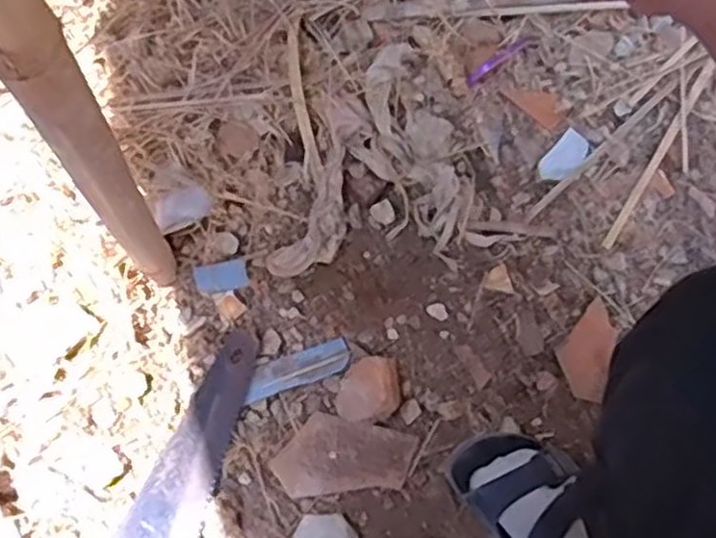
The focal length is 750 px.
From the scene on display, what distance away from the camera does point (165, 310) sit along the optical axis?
900 mm

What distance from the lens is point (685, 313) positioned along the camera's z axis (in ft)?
1.55

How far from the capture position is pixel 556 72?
1.02 m

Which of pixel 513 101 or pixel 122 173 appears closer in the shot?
pixel 122 173

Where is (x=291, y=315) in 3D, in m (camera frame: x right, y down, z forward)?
(-0.080, 0.056, 0.902)

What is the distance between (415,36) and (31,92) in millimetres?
695

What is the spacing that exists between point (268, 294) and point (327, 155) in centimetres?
19.6

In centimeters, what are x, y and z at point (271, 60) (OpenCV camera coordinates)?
(-11.4, -27.7, 99.5)

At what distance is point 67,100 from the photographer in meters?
0.43

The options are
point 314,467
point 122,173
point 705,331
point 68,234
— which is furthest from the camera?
point 68,234

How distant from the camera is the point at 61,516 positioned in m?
0.80

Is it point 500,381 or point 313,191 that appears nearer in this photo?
point 500,381

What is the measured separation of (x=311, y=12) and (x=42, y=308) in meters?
0.51

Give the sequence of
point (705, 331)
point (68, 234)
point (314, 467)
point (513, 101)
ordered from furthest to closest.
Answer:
point (513, 101) → point (68, 234) → point (314, 467) → point (705, 331)

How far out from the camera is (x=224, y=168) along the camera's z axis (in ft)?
3.14

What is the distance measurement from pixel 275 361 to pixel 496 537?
12.26 inches

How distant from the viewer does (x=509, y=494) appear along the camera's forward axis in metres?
0.77

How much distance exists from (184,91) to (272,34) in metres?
0.14

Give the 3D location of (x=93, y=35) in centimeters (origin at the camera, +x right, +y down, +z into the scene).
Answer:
(-36.4, -32.2, 103.5)

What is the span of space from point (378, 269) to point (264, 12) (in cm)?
39.7

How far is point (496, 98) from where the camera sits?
1.01m

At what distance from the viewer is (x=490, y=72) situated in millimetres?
1016

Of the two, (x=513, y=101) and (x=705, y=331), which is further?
(x=513, y=101)
